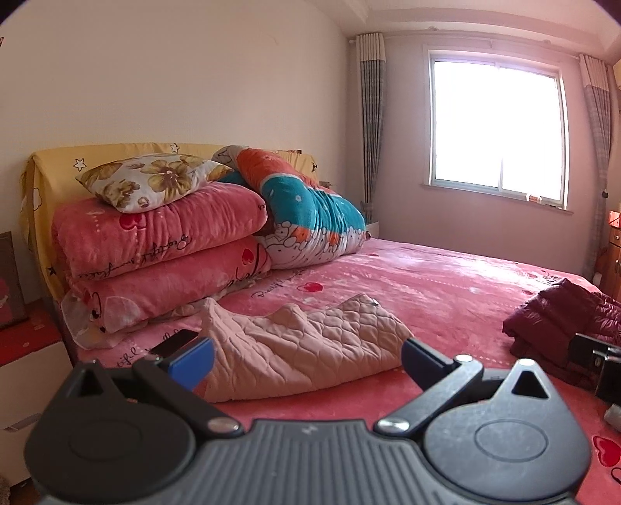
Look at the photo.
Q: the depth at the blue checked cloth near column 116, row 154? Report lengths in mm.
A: Not found.
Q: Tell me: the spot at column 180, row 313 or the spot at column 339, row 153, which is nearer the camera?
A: The spot at column 180, row 313.
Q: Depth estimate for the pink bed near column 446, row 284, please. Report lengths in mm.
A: 997 millimeters.
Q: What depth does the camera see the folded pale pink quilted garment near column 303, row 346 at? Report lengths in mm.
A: 519 millimeters.
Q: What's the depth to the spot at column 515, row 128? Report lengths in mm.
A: 1811 millimeters.
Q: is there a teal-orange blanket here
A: Yes.
